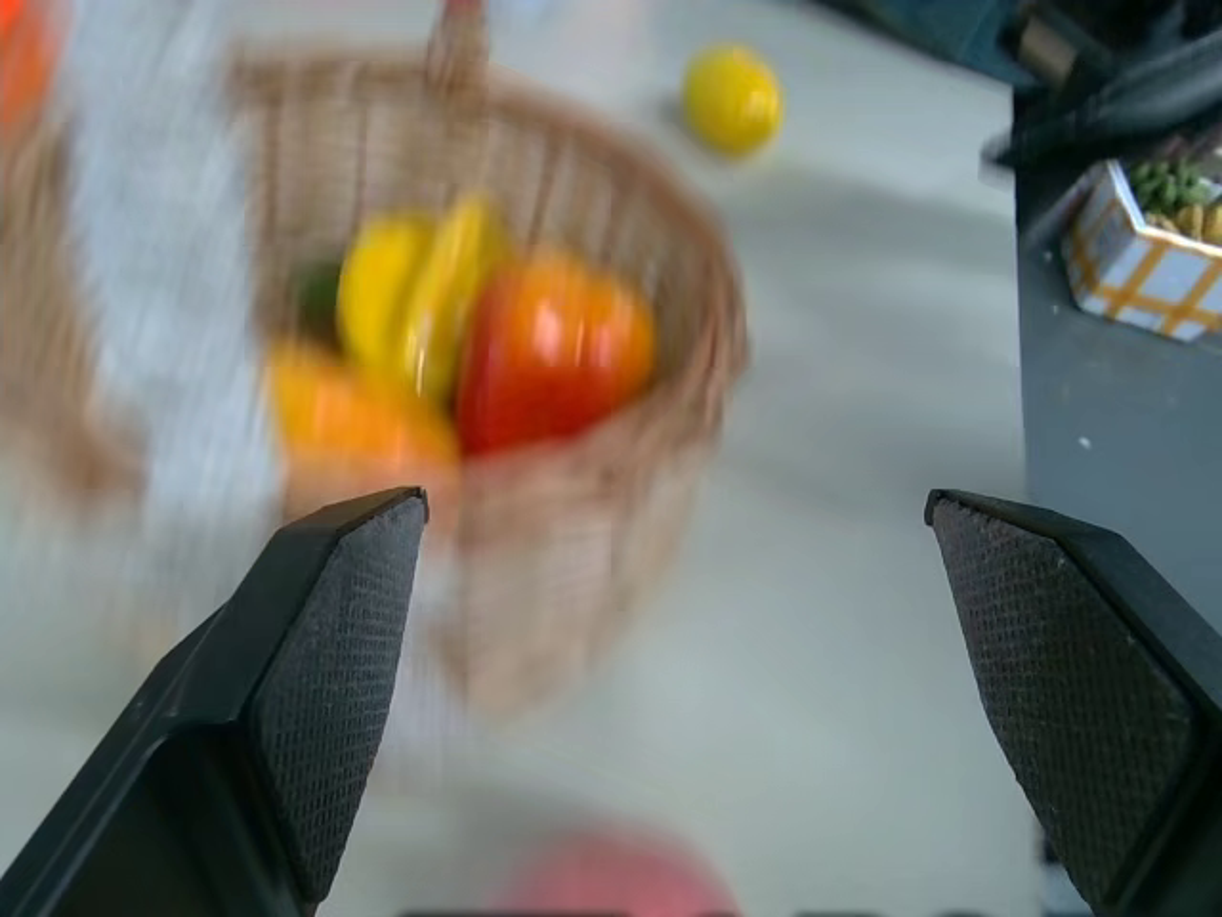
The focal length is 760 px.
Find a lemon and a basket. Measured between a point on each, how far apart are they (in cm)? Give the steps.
Lemon: at (732, 90), depth ≈ 44.0 cm
Basket: at (569, 526), depth ≈ 15.4 cm
Difference across the image ≈ 24.4 cm
Depth difference = 44.0 − 15.4 = 28.6 cm
Distance = √(difference across the image² + depth difference²) = √(24.4² + 28.6²) = 37.6 cm
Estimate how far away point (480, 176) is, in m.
0.272
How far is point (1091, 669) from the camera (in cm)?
6.9
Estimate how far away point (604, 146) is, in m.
0.250
